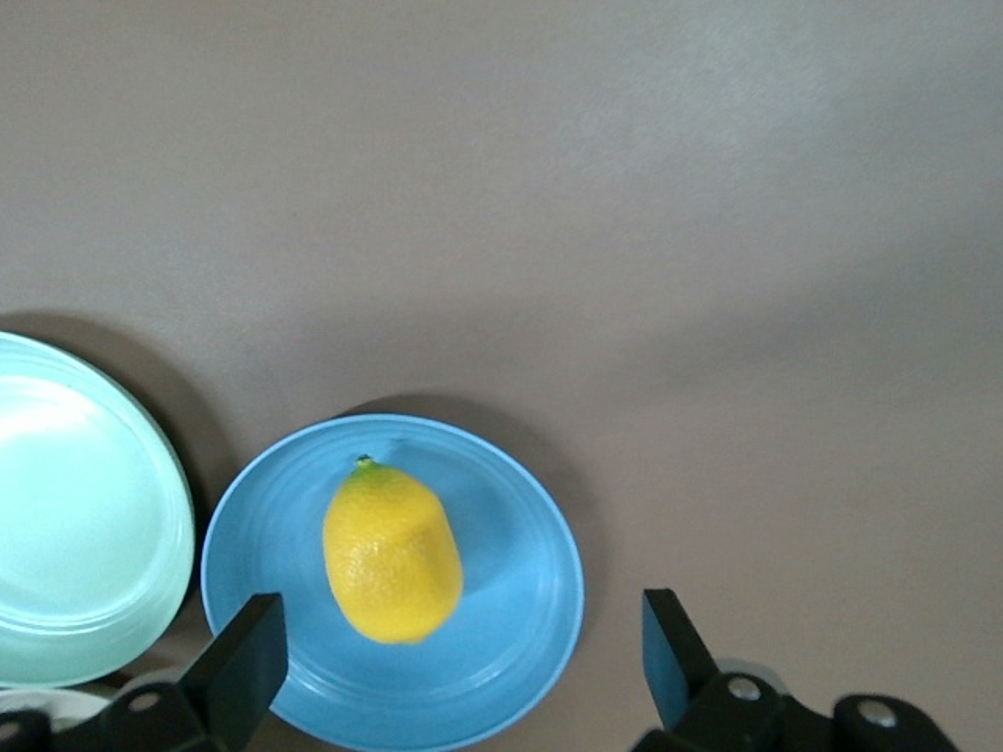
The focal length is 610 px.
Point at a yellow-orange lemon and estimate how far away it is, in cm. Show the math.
Position in the image: (392, 549)
Edge pixels: (356, 628), (427, 487)
Span in the image = sqrt((427 - 356)^2 + (628 - 487)^2) = 158 px
Actual span ≈ 7.2 cm
Distance from the camera = focal length * actual span / span in the image = 610 * 7.2 / 158 = 27.8 cm
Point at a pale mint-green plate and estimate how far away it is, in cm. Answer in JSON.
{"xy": [63, 519], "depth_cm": 32.3}
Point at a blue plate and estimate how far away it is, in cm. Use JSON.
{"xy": [516, 549], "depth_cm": 32.1}
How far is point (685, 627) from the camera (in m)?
0.128
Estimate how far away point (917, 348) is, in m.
0.304
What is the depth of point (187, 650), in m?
0.354
